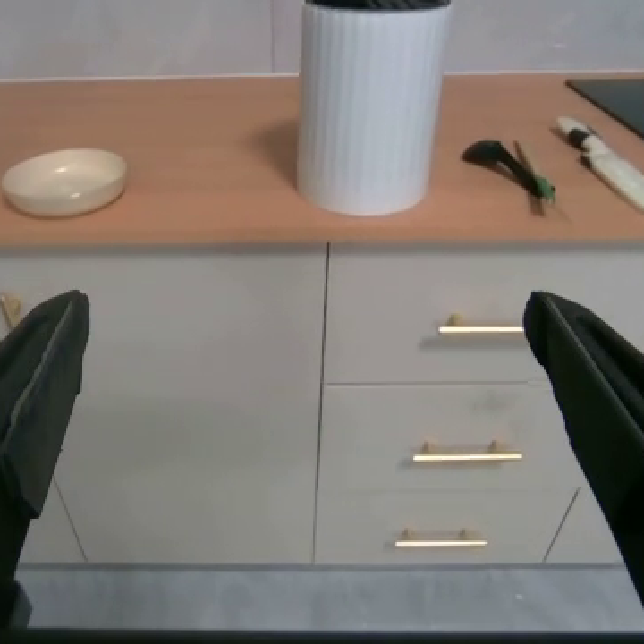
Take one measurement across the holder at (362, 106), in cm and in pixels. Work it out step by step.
Actual span: about 12.8 cm
Edge pixels: (300, 105), (438, 109)
Apparent span = sqrt((438 - 300)^2 + (109 - 105)^2) = 138 px
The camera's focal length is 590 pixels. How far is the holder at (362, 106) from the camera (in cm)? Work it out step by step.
Distance = focal length * actual span / apparent span = 590 * 12.8 / 138 = 54.7 cm
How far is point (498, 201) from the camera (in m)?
0.604
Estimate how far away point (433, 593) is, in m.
1.006
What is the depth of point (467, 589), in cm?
101.0
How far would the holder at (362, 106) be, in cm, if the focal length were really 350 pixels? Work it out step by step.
Distance = focal length * actual span / apparent span = 350 * 12.8 / 138 = 32.5 cm
